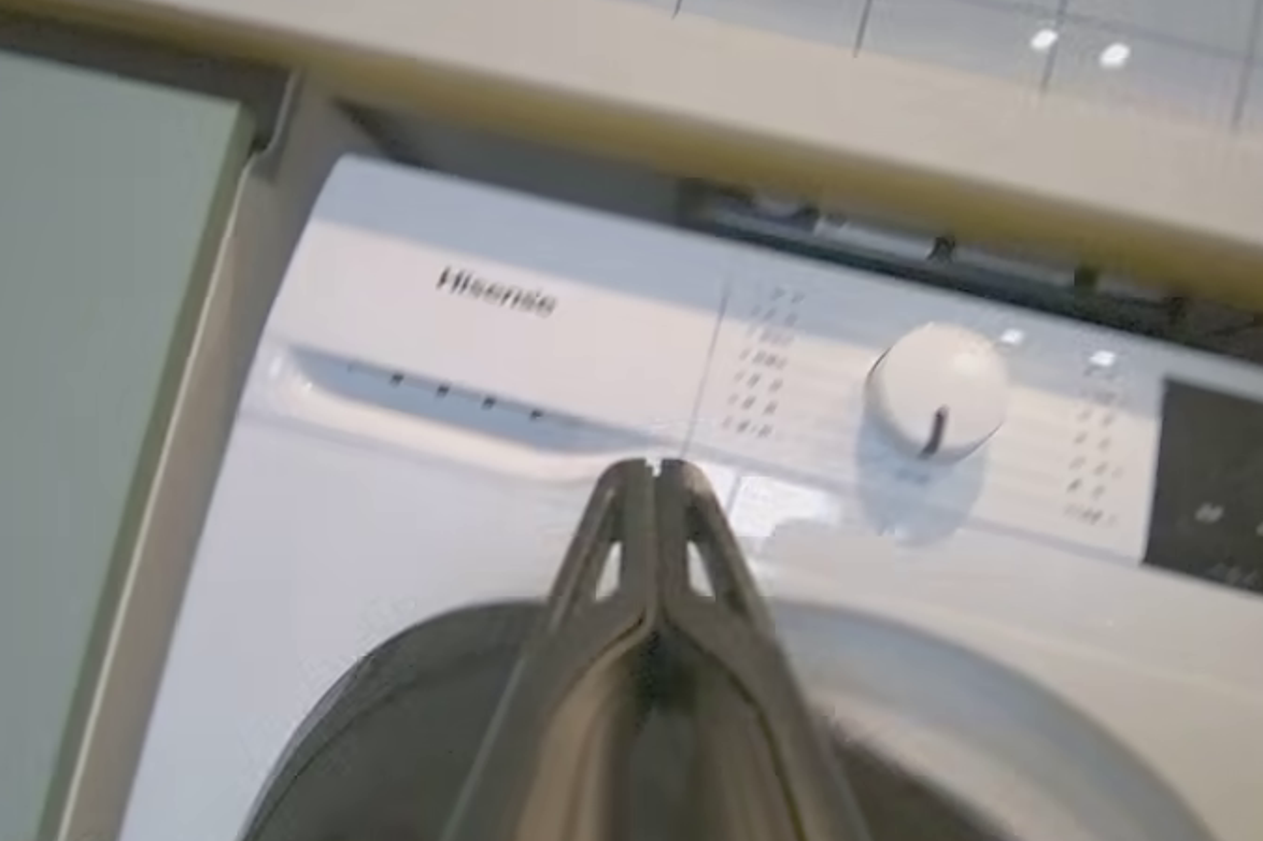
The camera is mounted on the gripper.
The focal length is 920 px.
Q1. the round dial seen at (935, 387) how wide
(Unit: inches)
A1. Width-wise, the round dial seen at (935, 387) comes in at 2.1 in.

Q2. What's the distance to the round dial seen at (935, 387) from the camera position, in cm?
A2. The round dial seen at (935, 387) is at a depth of 35.7 cm.

